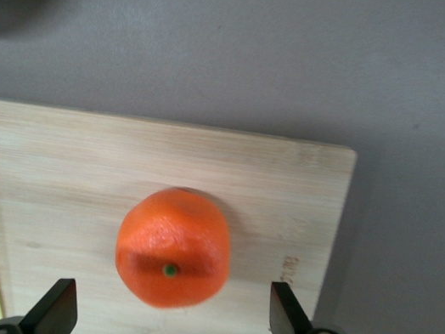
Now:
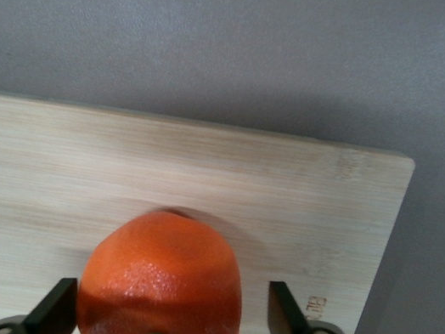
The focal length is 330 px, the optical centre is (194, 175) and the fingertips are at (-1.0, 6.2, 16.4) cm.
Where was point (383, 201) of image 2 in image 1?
[335, 182]
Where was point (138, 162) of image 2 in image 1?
[156, 155]
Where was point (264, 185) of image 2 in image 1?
[247, 171]
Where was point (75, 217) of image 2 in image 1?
[110, 196]
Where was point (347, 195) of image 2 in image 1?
[308, 177]
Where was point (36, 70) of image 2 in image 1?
[84, 90]
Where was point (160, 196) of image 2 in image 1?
[171, 179]
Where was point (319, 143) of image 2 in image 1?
[286, 139]
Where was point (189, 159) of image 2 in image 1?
[193, 152]
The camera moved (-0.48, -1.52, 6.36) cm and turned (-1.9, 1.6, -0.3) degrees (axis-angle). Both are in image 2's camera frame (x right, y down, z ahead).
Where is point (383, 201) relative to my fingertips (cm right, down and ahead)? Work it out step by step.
Same point in image 1: (335, 182)
Lens distortion: small
With the camera's turn undone = (335, 182) rotated by (1.9, -1.6, 0.3) degrees = (324, 172)
Shift in x = 324 − 383 = -59 px
Pixels from centre = 324 − 194 = 130 px
Depth = (focal length × move right − pixels from centre × move ahead) ÷ shift = (330 × (-0.48) − 130 × 6.36) ÷ (-59) = (-158.4 − 826.8) ÷ (-59) = -985.2 ÷ (-59) = 16.7 cm
Right of the camera = (x − centre x) × depth ÷ focal length = (383 − 194) × 16.7 ÷ 330 = 9.6 cm
Down from the camera = (y − centre y) × depth ÷ focal length = (201 − 175) × 16.7 ÷ 330 = 1.3 cm
Offset = (right, down, depth) − fingertips = (9.6, 1.3, 16.7) − (-1.0, 6.2, 16.4) = (10.6, -4.9, 0.3) cm
Between the fingers? no
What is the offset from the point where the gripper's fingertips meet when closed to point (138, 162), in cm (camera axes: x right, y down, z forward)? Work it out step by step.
Same point in image 1: (156, 155)
Lens distortion: small
With the camera's turn undone = (156, 155) rotated by (1.9, -1.6, 0.3) degrees = (147, 144)
Shift in y = 144 − 162 = -18 px
Pixels from centre = 144 − 175 = -31 px
Depth = (focal length × move down − pixels from centre × move ahead) ÷ shift = (330 × (-1.52) − (-31) × 6.36) ÷ (-18) = (-501.6 − (-197.16)) ÷ (-18) = -304.44 ÷ (-18) = 16.9 cm
Right of the camera = (x − centre x) × depth ÷ focal length = (138 − 194) × 16.9 ÷ 330 = -2.9 cm
Down from the camera = (y − centre y) × depth ÷ focal length = (162 − 175) × 16.9 ÷ 330 = -0.7 cm
Offset = (right, down, depth) − fingertips = (-2.9, -0.7, 16.9) − (-1.0, 6.2, 16.4) = (-1.9, -6.9, 0.5) cm
Between the fingers? no
